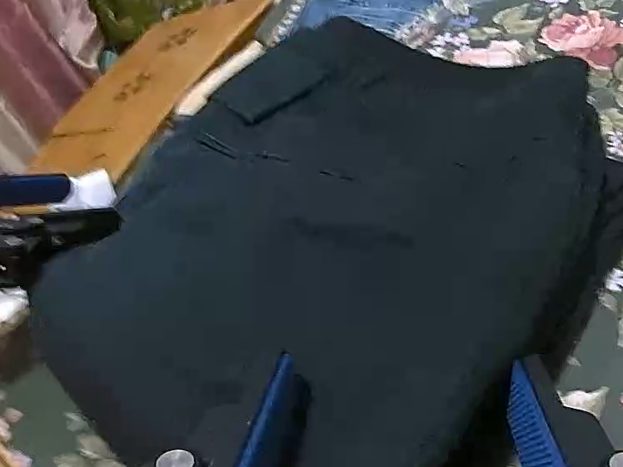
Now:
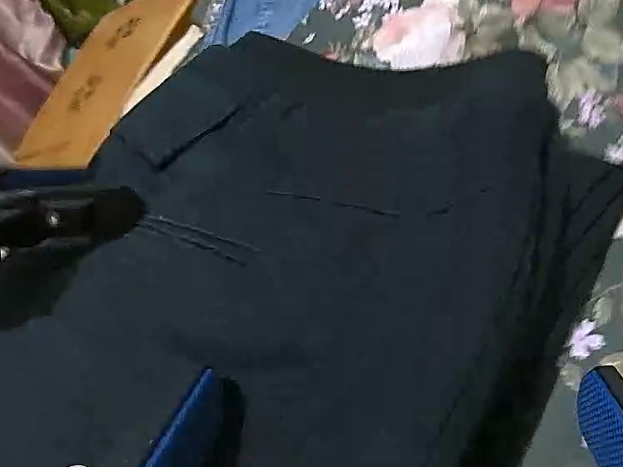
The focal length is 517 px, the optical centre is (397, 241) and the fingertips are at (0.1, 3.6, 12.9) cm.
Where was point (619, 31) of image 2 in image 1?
out of view
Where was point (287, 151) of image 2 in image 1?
[370, 115]
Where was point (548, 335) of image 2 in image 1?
[587, 278]
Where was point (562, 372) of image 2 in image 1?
[600, 298]
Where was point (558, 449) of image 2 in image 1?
[601, 348]
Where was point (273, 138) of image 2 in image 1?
[357, 104]
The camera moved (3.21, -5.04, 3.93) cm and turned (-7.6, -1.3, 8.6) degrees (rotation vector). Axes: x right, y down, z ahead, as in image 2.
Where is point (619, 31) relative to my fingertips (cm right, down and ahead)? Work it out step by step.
Match in image 1: out of view, so can't triangulate
Depth by eye: about 25.0 cm
Right of the camera: about 12.3 cm
Down from the camera: about -11.7 cm
Offset = (right, down, depth) - fingertips = (12.3, -11.7, 25.0) - (0.1, 3.6, 12.9) = (12.2, -15.3, 12.1) cm
Between the fingers? no
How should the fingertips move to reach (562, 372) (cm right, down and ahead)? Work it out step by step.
Match in image 1: (600, 298)
Lens distortion: large, but it mostly cancels out here
Corrected for the turn = (600, 298) rotated by (7.6, 1.3, -8.6) degrees = (614, 198)
Shift in y = 198 - 372 = -174 px
Pixels from centre = 198 - 241 = -43 px
Depth = (focal length * move down - pixels from centre * move ahead) / shift = (517 * (-5.04) - (-43) * 3.93) / (-174) = (-2605.68 - (-168.99)) / (-174) = -2436.69 / (-174) = 14.0 cm
Right of the camera: about 4.7 cm
Down from the camera: about 3.8 cm
Offset = (right, down, depth) - fingertips = (4.7, 3.8, 14.0) - (0.1, 3.6, 12.9) = (4.6, 0.2, 1.1) cm
Between the fingers? maybe
